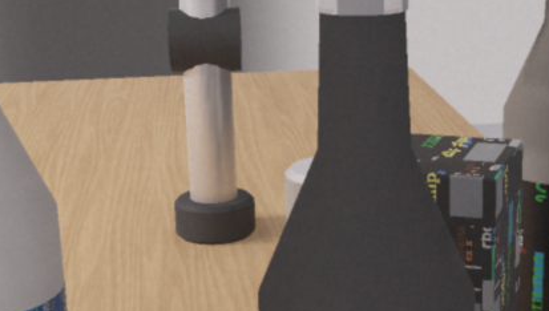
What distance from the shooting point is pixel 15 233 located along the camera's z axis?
476 mm

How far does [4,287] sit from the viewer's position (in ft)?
1.565

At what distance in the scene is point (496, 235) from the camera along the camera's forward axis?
45.2cm

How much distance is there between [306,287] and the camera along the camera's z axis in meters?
0.369

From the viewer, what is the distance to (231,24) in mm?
970

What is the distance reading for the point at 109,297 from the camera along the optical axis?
90.0 centimetres

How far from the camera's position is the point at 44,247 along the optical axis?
490 mm
